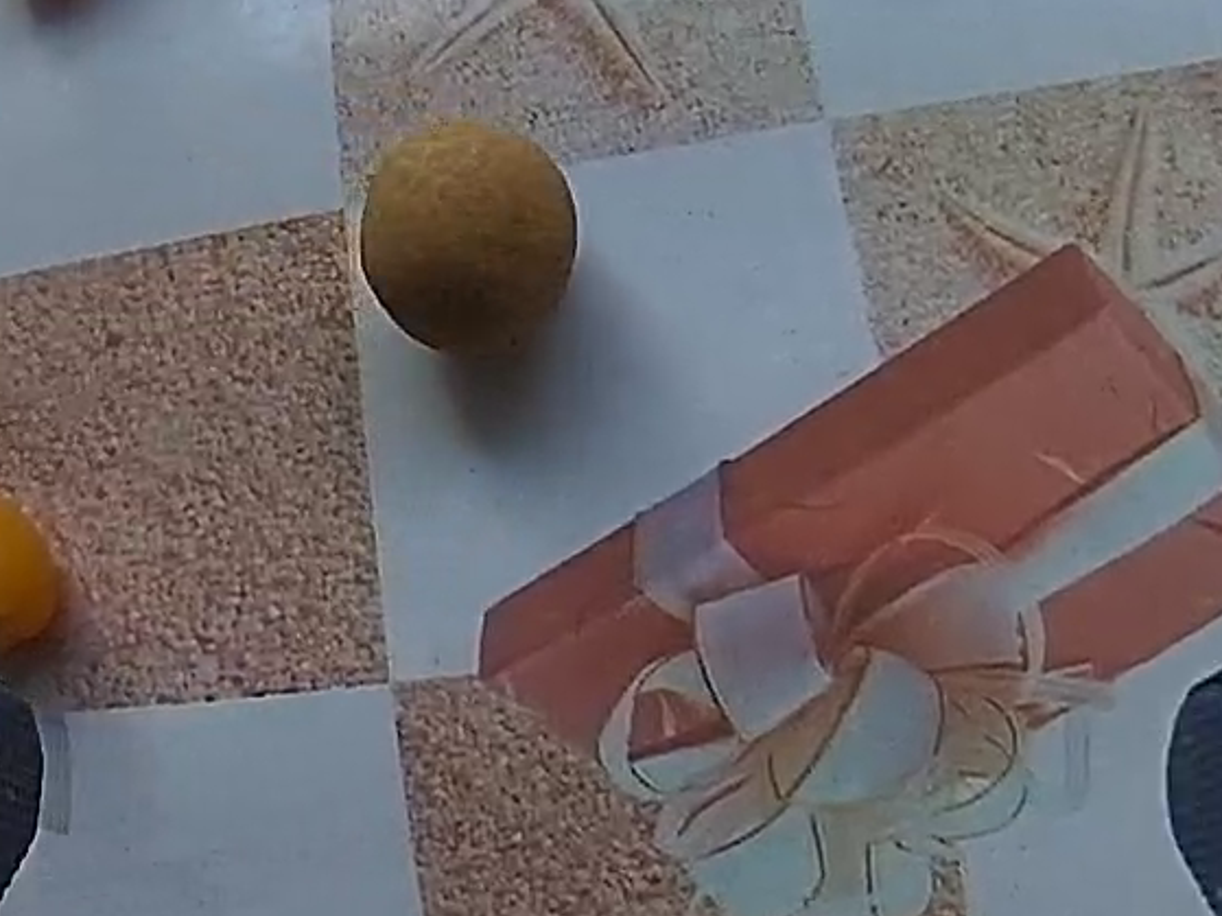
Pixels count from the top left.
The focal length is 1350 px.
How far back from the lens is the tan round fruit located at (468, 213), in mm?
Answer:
155 mm
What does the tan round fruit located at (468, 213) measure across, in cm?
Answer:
2.6 cm
